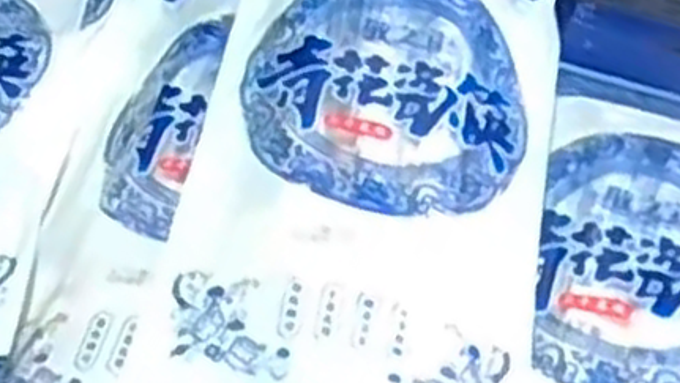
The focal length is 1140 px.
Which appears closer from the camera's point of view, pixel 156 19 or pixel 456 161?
pixel 456 161

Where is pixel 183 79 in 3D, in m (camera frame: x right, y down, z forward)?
(-0.069, -0.049, 0.497)

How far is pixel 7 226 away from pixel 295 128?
0.128 m

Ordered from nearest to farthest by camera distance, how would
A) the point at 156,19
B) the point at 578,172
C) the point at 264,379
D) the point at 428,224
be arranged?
the point at 264,379, the point at 428,224, the point at 578,172, the point at 156,19

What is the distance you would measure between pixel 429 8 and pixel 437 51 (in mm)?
26

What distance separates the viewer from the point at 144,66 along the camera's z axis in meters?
0.525

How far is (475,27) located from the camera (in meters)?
0.493

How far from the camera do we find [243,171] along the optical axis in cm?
44.6

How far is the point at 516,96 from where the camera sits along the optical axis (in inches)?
19.27

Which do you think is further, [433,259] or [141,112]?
[141,112]

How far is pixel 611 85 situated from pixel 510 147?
0.070 m

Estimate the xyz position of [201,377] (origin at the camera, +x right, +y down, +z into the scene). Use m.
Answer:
(-0.048, 0.064, 0.394)

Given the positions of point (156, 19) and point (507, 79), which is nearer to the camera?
point (507, 79)

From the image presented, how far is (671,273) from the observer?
43.8cm

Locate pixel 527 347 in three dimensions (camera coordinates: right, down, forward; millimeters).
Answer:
(69, 57, 423)

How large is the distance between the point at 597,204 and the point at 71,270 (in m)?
0.212

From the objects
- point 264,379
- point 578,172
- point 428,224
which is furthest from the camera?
point 578,172

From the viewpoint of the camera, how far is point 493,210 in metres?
0.451

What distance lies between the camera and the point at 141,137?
48.3 cm

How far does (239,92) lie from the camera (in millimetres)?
476

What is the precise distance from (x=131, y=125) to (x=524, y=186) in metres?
0.172

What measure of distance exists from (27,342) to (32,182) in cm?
8.3

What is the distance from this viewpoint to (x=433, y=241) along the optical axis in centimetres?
42.9
